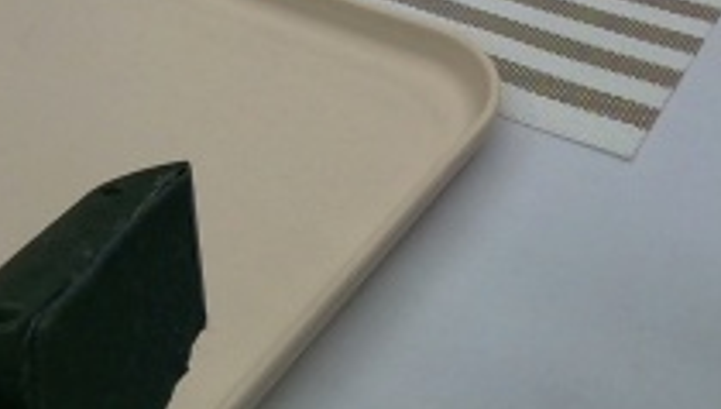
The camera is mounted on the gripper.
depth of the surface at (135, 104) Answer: 22.3 centimeters.
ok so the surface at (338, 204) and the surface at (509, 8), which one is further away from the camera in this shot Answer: The surface at (509, 8).
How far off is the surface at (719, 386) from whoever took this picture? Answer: 14.9 centimeters.
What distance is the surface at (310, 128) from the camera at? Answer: 21.0 centimeters.
